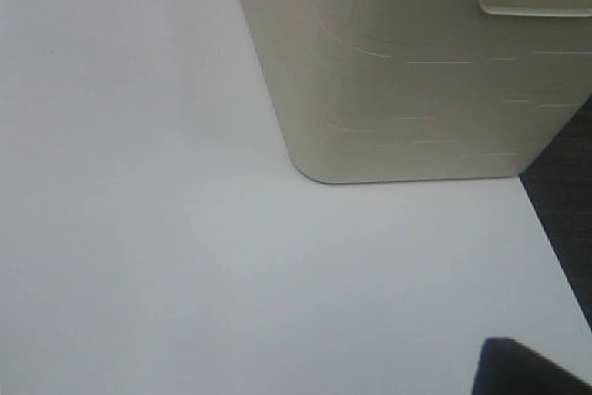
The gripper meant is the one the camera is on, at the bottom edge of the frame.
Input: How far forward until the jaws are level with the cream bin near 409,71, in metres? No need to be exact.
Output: 0.31 m
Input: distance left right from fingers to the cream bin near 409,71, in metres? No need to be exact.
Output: Right by 0.12 m
